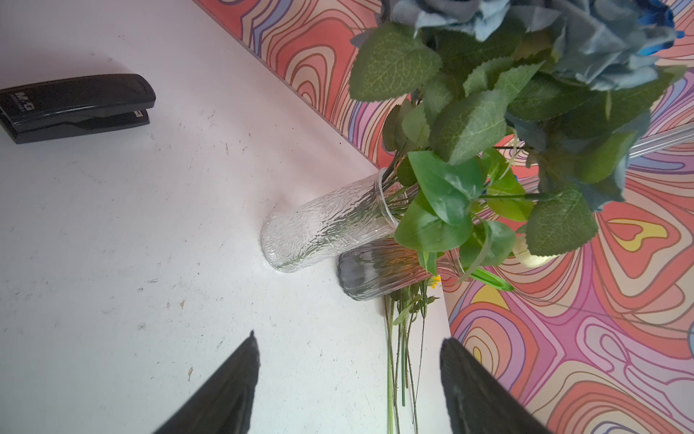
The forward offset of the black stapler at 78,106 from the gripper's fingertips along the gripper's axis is 156 millimetres.
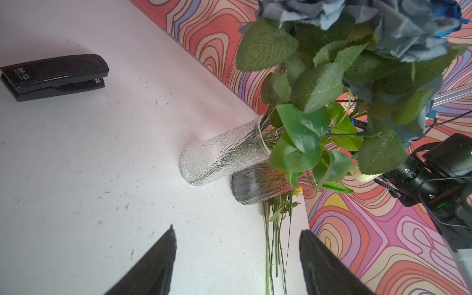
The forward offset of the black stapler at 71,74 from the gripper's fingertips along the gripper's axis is 171 millimetres.
